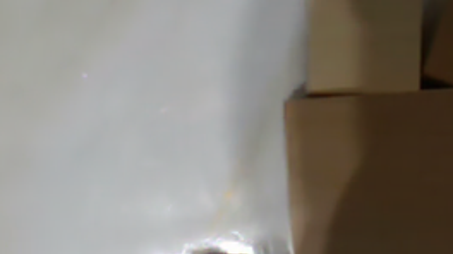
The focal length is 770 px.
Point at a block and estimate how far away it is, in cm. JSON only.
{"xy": [364, 36], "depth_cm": 20.7}
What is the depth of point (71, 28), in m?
0.237
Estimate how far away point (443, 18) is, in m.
0.209
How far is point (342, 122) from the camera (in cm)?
18.9
